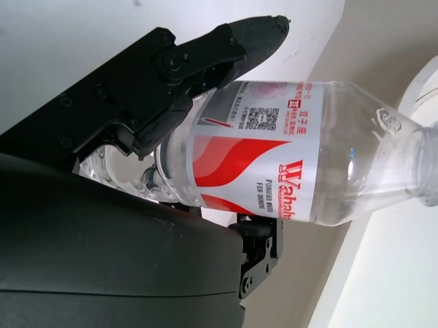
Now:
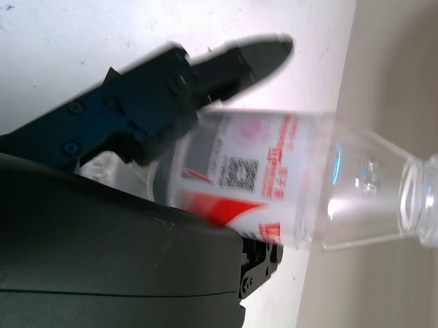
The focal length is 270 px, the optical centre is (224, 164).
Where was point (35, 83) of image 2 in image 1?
out of view
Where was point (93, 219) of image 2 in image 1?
on the gripper
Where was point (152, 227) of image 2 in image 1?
on the gripper
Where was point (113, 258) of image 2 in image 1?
on the gripper
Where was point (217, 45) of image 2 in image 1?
[151, 5]
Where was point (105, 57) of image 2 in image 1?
out of view
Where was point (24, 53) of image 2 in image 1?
out of view
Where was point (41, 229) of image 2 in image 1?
on the gripper
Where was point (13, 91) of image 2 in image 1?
out of view
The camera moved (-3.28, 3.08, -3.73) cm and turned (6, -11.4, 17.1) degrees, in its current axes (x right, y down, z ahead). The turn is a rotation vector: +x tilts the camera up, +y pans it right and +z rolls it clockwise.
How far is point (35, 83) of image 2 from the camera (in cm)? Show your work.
Match in image 1: out of view, so can't triangulate
Depth by eye ≈ 12.6 cm
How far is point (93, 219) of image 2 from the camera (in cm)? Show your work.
Match in image 1: it moves with the camera, so can't triangulate
Depth by eye ≈ 5.5 cm
